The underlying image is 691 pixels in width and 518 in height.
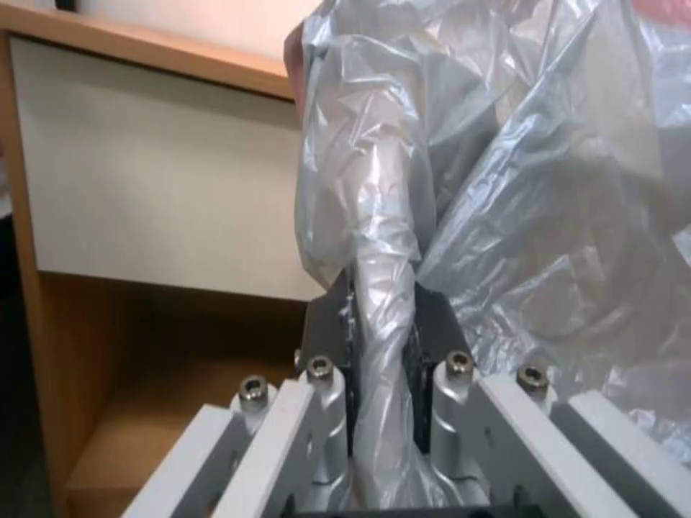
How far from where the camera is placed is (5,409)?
0.478 meters

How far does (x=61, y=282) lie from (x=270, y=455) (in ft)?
1.312

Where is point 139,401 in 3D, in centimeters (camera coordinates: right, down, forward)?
(-29.7, 15.1, 50.1)

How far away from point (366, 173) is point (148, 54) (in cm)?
23.7

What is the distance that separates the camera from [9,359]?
0.486 m

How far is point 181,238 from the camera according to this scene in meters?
0.332

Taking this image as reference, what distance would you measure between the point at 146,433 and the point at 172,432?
0.032 m

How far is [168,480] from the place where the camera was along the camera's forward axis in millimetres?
69

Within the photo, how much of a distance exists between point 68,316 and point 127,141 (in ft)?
0.595

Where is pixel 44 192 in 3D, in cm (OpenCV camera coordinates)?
(-26.1, -4.6, 29.9)

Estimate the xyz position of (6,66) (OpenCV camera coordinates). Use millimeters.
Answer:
(-261, -114, 266)

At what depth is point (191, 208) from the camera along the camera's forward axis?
325 mm

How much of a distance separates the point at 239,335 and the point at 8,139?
41.6 cm

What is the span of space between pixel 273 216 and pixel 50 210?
0.193 metres

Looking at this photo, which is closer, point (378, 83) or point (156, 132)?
point (378, 83)

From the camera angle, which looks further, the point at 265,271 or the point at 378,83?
the point at 265,271

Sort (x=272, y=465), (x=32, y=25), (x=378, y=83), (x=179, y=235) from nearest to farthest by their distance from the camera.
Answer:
(x=272, y=465) → (x=378, y=83) → (x=32, y=25) → (x=179, y=235)

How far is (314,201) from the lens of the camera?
143 mm

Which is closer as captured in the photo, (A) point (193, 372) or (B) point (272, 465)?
(B) point (272, 465)

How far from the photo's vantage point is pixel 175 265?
33.8 cm

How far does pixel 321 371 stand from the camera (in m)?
0.096

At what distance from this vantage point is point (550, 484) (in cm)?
6.4

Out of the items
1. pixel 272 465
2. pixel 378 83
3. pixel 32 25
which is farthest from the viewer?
pixel 32 25
